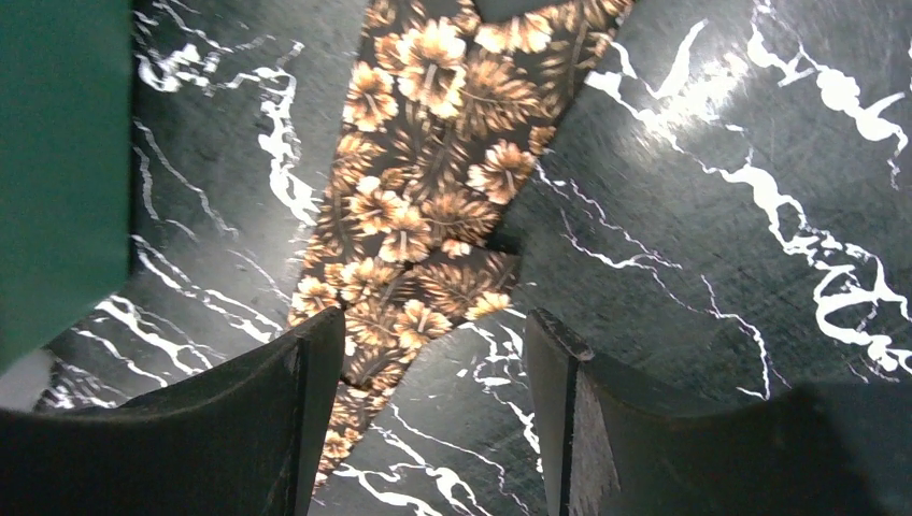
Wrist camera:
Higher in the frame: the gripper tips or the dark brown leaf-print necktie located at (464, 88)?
The dark brown leaf-print necktie located at (464, 88) is higher in the frame.
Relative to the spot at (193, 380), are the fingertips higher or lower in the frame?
The fingertips are higher in the frame.
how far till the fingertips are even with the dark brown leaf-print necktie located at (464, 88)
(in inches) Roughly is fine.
The gripper's remaining advance to be level with the dark brown leaf-print necktie located at (464, 88) is 3 inches.
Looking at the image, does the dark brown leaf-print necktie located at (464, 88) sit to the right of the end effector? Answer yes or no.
Yes
